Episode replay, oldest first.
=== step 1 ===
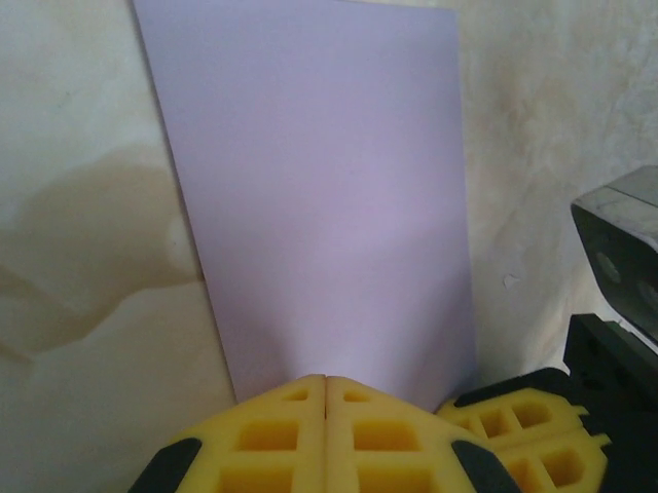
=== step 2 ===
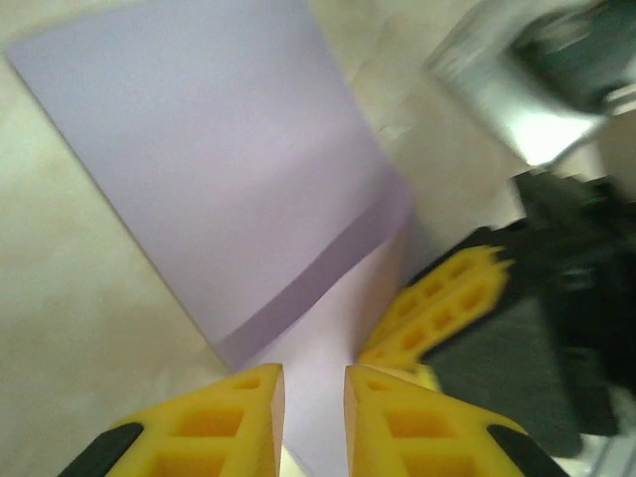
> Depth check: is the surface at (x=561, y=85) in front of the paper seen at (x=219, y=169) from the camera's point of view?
Yep.
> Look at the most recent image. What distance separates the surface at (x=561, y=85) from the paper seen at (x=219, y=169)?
It comes to 95 mm.
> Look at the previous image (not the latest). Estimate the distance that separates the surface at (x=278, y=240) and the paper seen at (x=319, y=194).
About 16 mm.
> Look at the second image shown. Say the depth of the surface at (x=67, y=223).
About 105 mm.
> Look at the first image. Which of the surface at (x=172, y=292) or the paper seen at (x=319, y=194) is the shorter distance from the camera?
That's the surface at (x=172, y=292).
